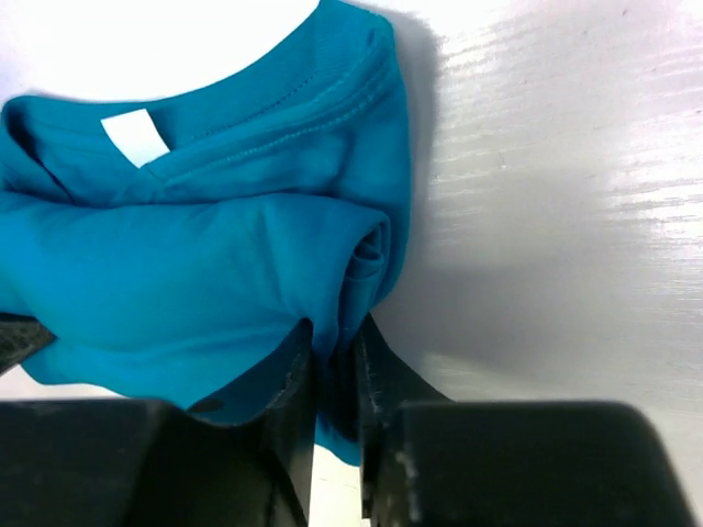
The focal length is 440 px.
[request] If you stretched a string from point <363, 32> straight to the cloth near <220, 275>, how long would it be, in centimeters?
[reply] Roughly 8.6 centimeters.
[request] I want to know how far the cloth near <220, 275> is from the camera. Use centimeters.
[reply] Estimated at 14.6 centimeters.
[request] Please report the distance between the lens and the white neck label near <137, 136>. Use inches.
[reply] Approximately 6.2 inches.
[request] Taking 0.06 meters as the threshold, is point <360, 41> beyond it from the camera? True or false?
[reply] True
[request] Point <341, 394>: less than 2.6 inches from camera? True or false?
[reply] False
